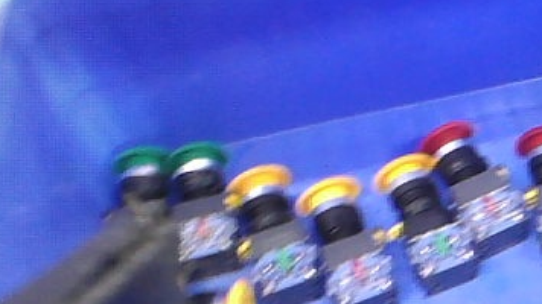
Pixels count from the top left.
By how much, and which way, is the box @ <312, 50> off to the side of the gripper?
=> Looks like 3.5 centimeters left.
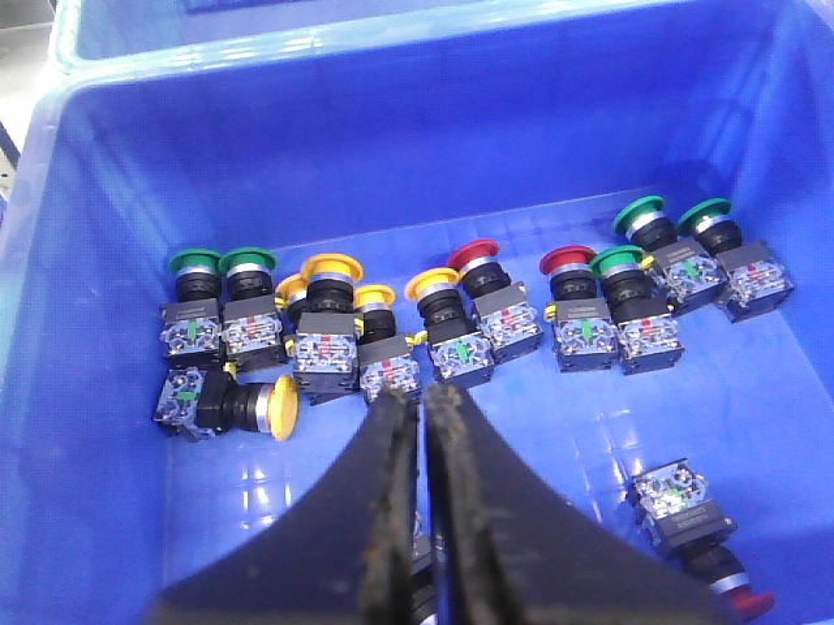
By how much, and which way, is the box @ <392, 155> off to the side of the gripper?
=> Looks like 1.1 centimeters left.
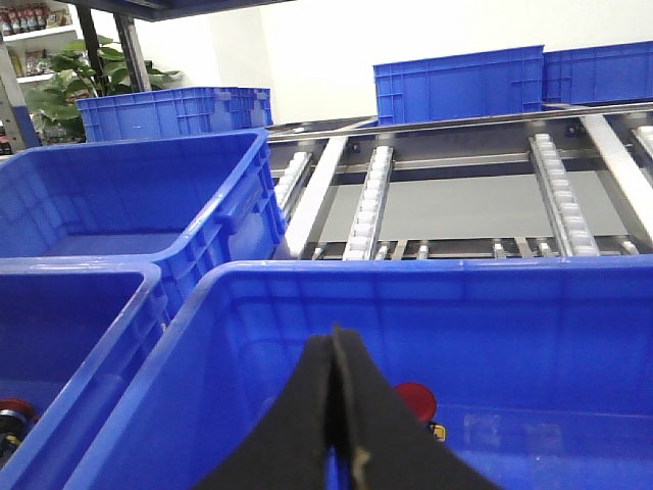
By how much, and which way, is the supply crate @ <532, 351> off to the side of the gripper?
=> Looks like 16.4 centimeters right.
